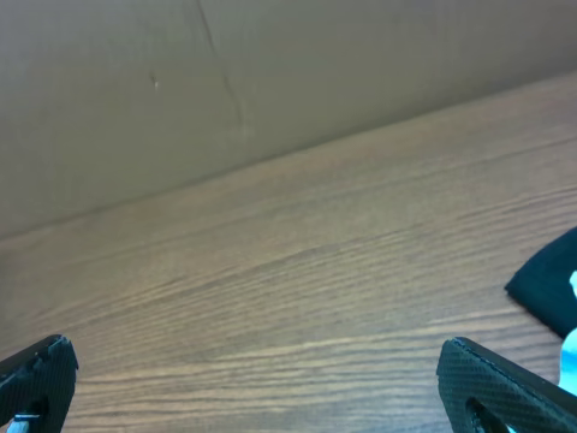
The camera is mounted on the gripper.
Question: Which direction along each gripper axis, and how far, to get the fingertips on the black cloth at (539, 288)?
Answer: Right 7.6 inches, down 3.3 inches, forward 5.9 inches.

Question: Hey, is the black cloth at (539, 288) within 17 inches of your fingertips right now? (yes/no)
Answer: Yes.

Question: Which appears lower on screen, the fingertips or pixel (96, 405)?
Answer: Pixel (96, 405).

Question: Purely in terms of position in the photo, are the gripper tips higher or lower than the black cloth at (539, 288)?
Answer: Lower.

